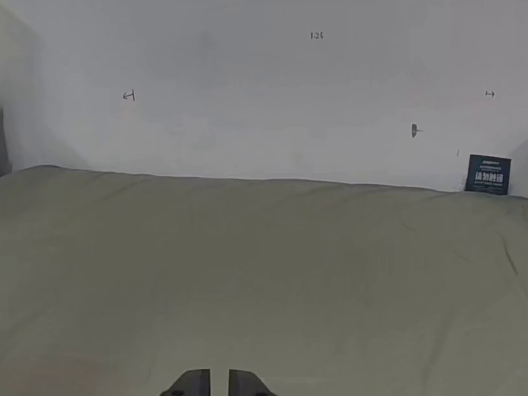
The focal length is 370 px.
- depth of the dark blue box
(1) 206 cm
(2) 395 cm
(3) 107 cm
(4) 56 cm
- 3
